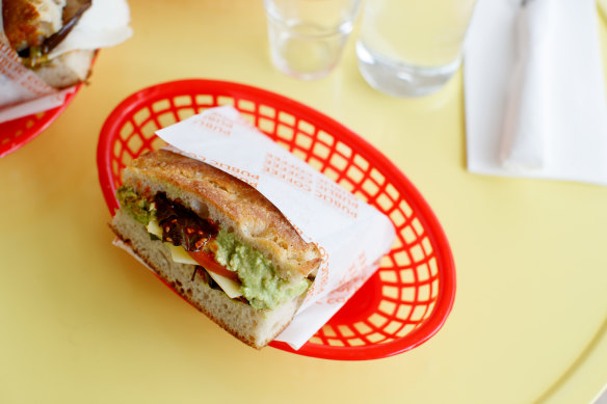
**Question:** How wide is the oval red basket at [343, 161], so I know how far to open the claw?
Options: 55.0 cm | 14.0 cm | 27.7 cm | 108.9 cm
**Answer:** 14.0 cm

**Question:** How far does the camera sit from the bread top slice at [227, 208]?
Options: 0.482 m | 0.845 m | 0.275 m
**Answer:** 0.482 m

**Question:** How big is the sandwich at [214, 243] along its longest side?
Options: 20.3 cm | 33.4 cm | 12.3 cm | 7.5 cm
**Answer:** 12.3 cm

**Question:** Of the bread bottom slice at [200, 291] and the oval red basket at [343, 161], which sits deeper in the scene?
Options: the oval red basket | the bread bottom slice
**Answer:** the oval red basket

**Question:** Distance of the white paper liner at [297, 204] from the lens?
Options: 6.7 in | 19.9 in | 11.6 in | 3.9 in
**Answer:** 19.9 in

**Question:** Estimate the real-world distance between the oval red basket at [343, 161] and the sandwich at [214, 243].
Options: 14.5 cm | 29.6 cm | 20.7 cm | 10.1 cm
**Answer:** 14.5 cm

